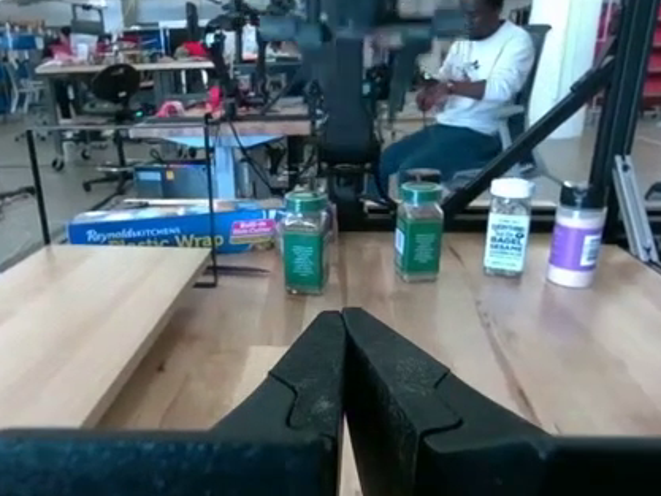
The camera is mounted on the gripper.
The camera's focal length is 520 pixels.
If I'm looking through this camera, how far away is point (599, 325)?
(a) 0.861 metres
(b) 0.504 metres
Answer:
b
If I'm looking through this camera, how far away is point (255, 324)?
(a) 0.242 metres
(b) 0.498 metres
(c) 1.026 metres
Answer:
b
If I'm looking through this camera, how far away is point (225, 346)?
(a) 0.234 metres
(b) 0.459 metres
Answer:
b
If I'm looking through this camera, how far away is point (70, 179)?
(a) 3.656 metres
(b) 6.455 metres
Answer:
a
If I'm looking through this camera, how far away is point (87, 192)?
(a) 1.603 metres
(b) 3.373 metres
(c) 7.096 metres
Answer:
b
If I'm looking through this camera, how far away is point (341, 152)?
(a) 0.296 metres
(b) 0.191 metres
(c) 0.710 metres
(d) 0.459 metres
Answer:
c
